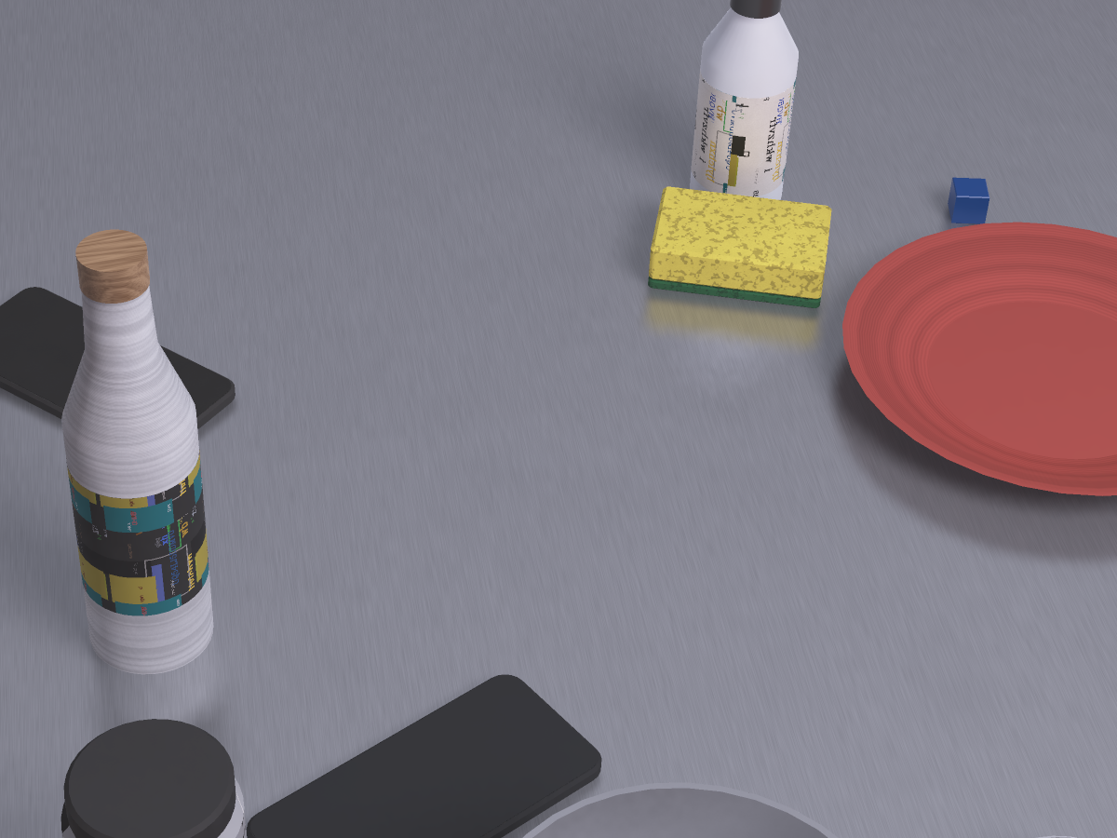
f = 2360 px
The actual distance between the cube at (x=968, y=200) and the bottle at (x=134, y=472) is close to 0.6 m.
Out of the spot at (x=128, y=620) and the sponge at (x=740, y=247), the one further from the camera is the sponge at (x=740, y=247).
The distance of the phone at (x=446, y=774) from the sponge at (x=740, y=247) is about 0.4 m.
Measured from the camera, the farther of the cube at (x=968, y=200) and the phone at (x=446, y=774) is the cube.
